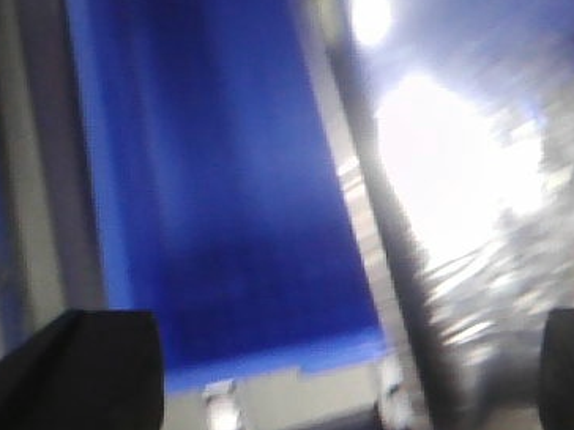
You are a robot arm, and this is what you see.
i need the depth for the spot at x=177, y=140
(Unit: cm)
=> 76.4
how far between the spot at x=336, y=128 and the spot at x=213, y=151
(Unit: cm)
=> 58.7
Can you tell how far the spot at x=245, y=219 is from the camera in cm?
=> 73.9
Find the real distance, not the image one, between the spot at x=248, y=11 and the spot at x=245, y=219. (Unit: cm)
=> 22.1
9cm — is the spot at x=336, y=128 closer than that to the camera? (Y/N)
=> N
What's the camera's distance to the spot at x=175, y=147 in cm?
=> 76.3
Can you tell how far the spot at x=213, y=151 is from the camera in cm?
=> 76.2
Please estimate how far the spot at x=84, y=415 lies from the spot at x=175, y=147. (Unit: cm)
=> 67.6
